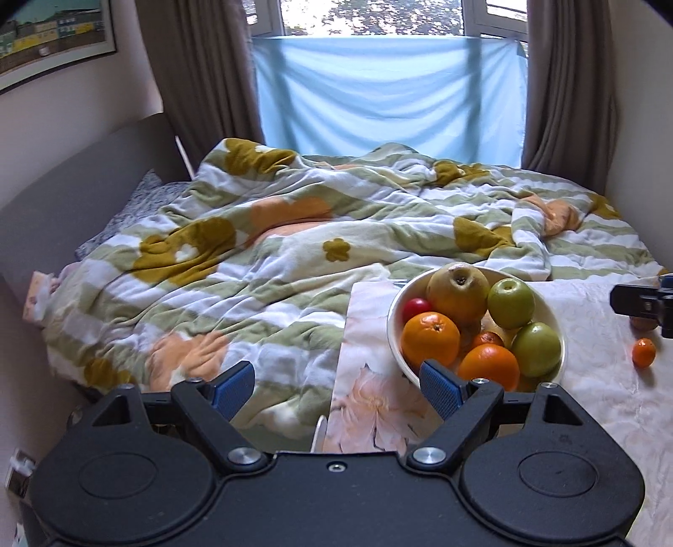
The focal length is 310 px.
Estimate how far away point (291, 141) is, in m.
1.445
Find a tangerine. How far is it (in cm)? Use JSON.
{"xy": [431, 335], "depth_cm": 27.0}
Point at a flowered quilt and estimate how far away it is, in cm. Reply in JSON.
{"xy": [248, 268], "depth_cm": 78.2}
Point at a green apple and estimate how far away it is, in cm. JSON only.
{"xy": [536, 346], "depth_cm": 24.7}
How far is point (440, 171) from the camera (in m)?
1.052
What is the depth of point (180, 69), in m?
1.027
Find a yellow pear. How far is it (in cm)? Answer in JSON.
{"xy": [457, 293], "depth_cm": 30.1}
